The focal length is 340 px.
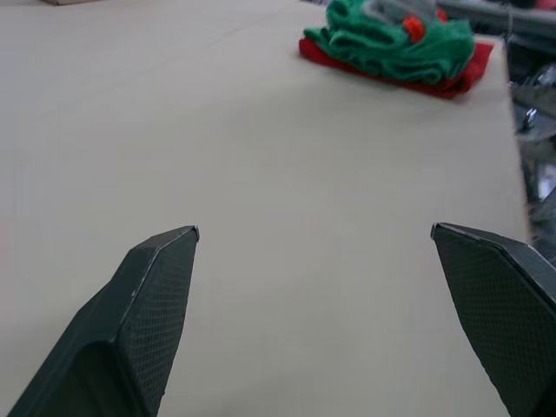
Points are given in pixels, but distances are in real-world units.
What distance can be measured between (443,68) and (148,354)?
42.3 centimetres

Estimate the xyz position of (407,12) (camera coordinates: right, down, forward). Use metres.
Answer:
(0.157, -0.233, 0.403)

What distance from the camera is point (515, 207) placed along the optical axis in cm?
25.6

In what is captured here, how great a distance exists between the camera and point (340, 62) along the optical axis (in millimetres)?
435

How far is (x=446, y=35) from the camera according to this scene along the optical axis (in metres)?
0.37

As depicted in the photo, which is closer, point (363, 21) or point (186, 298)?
point (186, 298)

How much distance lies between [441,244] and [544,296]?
0.04 m

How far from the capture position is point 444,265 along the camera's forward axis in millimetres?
95

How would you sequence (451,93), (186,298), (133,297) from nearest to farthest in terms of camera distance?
(133,297) < (186,298) < (451,93)

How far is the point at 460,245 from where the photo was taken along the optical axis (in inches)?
3.35

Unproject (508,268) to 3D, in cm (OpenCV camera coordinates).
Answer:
(4.6, 1.2, 6.7)

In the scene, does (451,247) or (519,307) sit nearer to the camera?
(519,307)

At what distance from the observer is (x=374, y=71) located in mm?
422

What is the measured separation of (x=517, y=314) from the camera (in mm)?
65

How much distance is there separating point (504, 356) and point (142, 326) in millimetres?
72

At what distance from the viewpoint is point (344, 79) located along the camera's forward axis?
412 millimetres

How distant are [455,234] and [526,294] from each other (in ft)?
0.09

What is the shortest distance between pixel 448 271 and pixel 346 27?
0.40 m

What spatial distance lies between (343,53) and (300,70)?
6.0 cm

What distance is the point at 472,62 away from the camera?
406mm

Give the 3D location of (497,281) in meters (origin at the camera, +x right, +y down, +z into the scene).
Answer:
(0.047, 0.015, 0.071)

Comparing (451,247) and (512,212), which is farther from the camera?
(512,212)

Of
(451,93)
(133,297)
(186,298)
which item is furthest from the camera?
(451,93)
